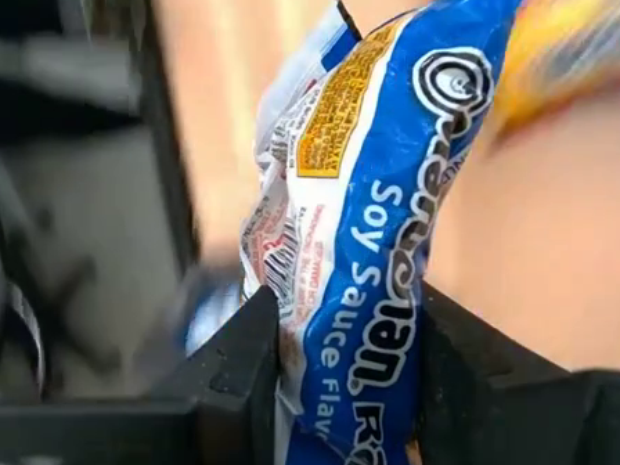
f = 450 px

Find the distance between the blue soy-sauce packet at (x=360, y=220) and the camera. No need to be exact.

Roughly 8cm.

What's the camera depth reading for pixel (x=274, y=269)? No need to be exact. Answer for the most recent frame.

It's about 10cm away.

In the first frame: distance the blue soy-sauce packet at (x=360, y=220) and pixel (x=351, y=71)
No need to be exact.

~3cm

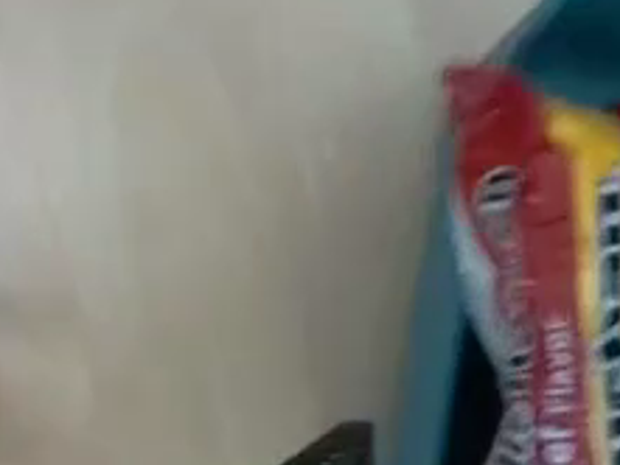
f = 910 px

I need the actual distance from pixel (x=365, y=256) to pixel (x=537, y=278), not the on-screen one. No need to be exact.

Roughly 7cm in a straight line.

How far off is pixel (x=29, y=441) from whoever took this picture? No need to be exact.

Roughly 20cm from the viewpoint.

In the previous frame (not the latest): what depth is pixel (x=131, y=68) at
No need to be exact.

About 33cm from the camera.

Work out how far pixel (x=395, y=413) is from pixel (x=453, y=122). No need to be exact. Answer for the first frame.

Close to 5cm.

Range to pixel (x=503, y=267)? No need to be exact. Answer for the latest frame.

It's 16cm away.

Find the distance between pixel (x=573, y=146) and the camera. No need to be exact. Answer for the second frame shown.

About 16cm.

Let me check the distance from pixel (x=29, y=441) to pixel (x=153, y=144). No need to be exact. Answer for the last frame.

The distance is about 7cm.

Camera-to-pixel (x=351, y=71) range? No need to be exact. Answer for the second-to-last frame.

9cm, roughly.

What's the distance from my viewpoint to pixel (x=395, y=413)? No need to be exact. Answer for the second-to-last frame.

I'd estimate 8cm.

